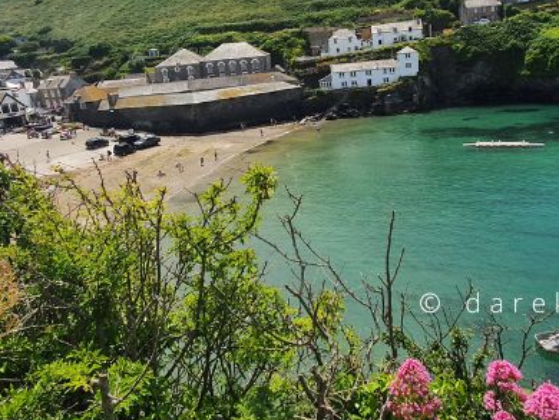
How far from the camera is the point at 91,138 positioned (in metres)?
62.0

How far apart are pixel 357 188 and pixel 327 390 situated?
1306 inches

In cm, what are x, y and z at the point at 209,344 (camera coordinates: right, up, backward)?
(-93, -183, -751)

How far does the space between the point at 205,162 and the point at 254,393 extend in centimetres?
4348

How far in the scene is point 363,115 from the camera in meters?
64.1

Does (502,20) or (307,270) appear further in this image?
(502,20)

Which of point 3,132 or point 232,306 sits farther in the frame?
point 3,132

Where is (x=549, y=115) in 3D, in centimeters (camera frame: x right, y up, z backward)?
(2964, 1041, -5515)

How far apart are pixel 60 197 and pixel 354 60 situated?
45179 mm

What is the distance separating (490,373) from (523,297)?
18926mm

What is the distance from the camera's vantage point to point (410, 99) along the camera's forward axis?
212ft

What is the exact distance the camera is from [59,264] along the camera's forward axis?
7.70 m

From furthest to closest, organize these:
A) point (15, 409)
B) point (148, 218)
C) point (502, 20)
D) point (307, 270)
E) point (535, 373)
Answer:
point (502, 20)
point (307, 270)
point (535, 373)
point (148, 218)
point (15, 409)

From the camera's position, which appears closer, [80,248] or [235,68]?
[80,248]

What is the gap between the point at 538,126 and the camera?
166ft

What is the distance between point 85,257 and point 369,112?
59531 millimetres

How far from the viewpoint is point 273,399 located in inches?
241

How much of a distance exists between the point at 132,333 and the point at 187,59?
244ft

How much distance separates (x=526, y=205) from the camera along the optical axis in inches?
1212

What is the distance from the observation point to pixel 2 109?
79.5m

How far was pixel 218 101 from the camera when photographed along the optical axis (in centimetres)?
6269

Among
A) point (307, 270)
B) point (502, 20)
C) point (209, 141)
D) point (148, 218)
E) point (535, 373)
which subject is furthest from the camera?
point (502, 20)

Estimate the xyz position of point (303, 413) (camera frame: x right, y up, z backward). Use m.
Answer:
(0.26, -2.05, -5.49)
